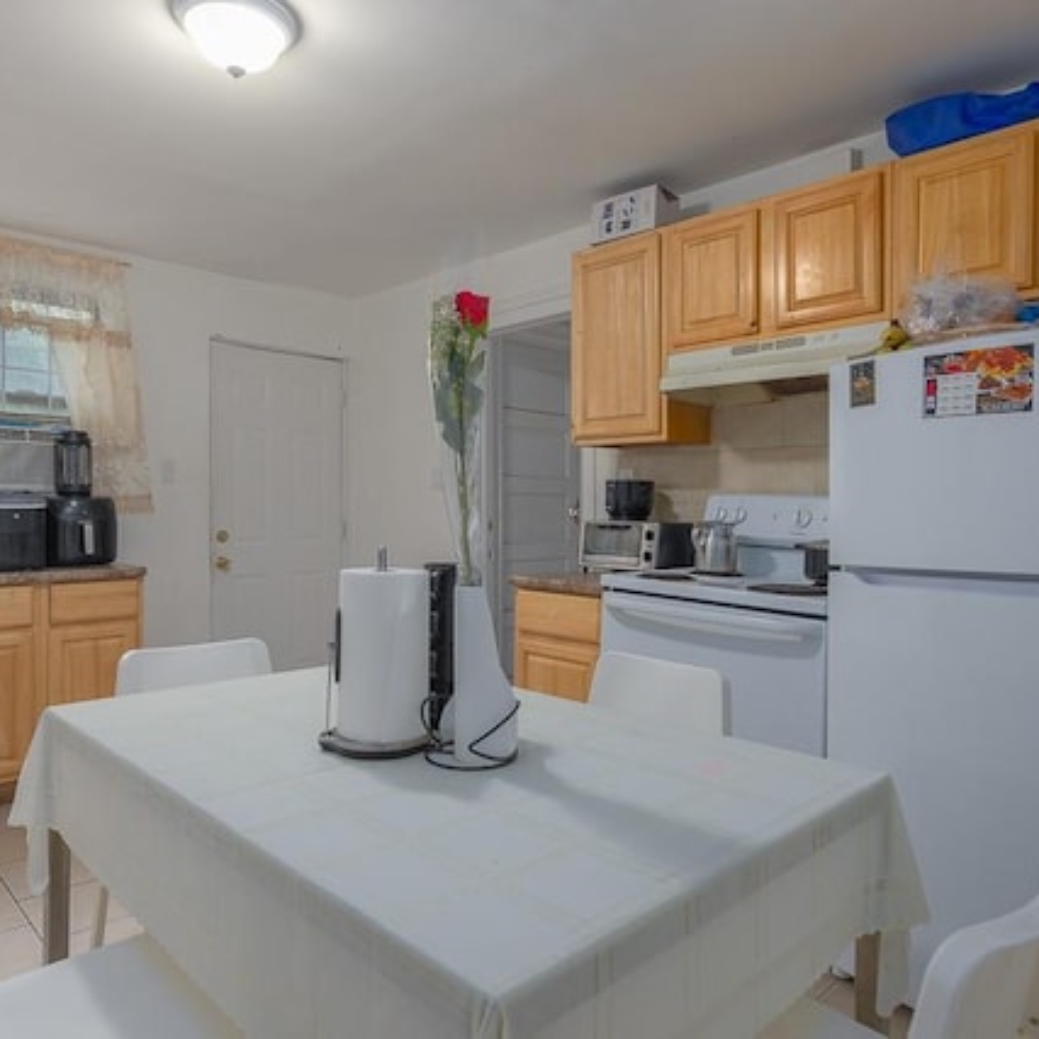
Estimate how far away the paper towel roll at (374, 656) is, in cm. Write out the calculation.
Opposite edges: (387, 567), (380, 744)
Physical span ≈ 26.0 cm
Apparent span = √((387 - 380)² + (744 - 567)²) = 177 px
Focal length ≈ 800 px
Depth = focal length × physical span / apparent span = 800 × 26.0 / 177 = 117.5 cm
